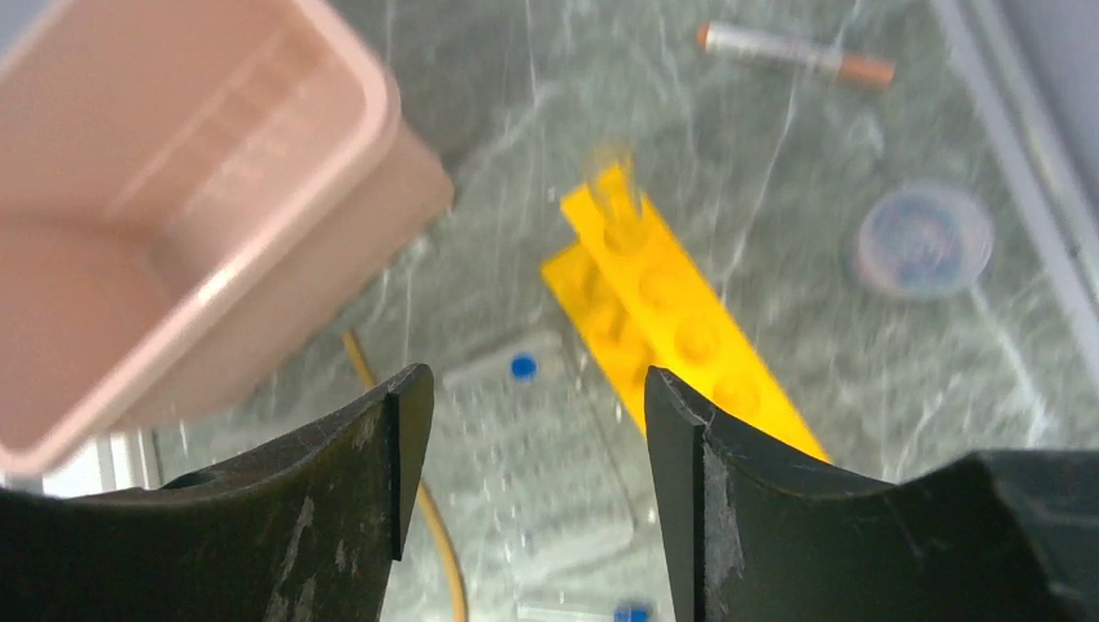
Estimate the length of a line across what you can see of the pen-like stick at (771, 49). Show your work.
Physical size ≈ 12.4 cm
Opposite edges: (698, 34), (893, 75)
Size in the image = sqrt((893 - 698)^2 + (75 - 34)^2) = 199 px
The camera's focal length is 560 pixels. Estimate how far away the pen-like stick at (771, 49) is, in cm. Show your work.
Depth = focal length * physical size / size in the image = 560 * 12.4 / 199 = 34.9 cm
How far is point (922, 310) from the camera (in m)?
0.33
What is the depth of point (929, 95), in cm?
34.3
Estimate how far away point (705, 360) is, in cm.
26.9
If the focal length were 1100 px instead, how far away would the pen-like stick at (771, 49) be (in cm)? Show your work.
Depth = focal length * physical size / size in the image = 1100 * 12.4 / 199 = 68.5 cm
